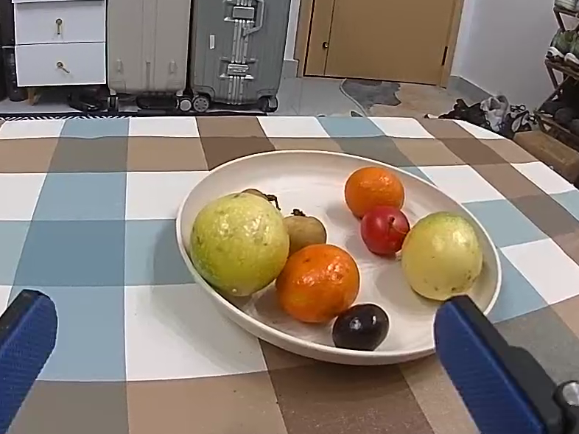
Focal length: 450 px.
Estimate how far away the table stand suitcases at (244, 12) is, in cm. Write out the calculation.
Physical size ≈ 35.0 cm
Opposite edges: (191, 8), (289, 16)
Size in the image = √((289 - 191)² + (16 - 8)²) = 98 px
Depth = focal length × physical size / size in the image = 450 × 35.0 / 98 = 160.7 cm
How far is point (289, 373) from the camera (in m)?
0.198
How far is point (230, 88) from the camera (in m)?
1.656
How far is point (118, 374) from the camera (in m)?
0.187
